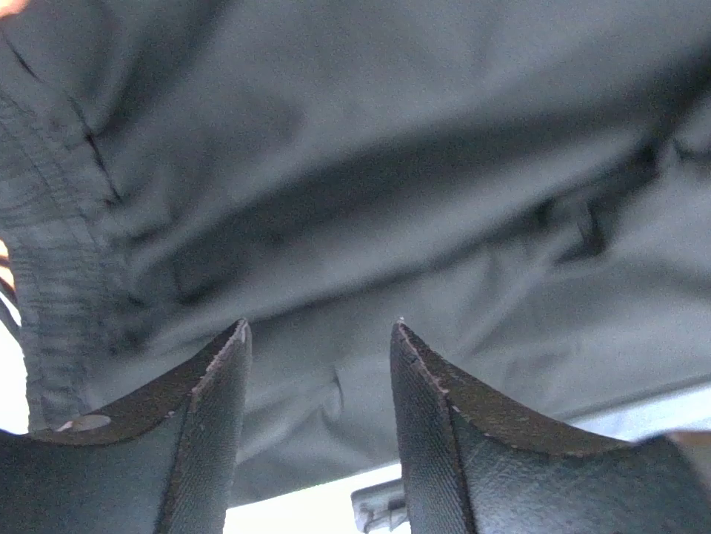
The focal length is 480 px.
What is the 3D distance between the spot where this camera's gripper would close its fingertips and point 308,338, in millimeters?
109

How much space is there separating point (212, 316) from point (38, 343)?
0.253ft

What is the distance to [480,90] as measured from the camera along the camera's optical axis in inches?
8.02

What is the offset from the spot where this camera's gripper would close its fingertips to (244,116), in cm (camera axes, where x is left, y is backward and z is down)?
(3.2, -3.5, -7.8)

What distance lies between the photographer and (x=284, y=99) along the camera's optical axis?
0.18m

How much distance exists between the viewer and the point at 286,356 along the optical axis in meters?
0.25

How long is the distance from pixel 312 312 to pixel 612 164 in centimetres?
16.7

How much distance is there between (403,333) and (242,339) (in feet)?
0.15

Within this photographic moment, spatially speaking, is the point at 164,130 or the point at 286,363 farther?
the point at 286,363

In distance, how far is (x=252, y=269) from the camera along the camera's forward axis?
0.21 meters

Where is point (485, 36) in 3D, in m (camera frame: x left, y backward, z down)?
(-0.050, -0.190, -0.089)

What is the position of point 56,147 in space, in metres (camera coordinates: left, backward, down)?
(0.110, -0.169, -0.044)

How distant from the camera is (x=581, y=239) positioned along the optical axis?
0.27 m

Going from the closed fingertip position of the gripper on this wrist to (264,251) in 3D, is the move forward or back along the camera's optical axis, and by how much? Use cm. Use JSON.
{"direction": "forward", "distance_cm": 6.7}

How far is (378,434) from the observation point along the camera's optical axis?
335 mm

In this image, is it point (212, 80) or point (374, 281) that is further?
point (374, 281)

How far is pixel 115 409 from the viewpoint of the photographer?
0.08 meters

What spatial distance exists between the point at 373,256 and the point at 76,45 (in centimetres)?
14.2

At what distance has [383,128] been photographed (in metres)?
0.20

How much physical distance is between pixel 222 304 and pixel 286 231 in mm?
44

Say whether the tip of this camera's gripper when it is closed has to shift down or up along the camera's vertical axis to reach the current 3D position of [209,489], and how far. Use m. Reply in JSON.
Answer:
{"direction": "down", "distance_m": 0.023}

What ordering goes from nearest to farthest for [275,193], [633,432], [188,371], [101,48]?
[188,371]
[101,48]
[275,193]
[633,432]

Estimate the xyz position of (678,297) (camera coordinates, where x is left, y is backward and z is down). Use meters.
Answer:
(-0.214, -0.333, 0.020)

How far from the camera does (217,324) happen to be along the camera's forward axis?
0.22 meters

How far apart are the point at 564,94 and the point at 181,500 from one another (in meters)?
0.22

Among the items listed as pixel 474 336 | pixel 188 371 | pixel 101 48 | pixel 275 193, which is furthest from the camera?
pixel 474 336

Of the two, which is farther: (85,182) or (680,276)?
(680,276)
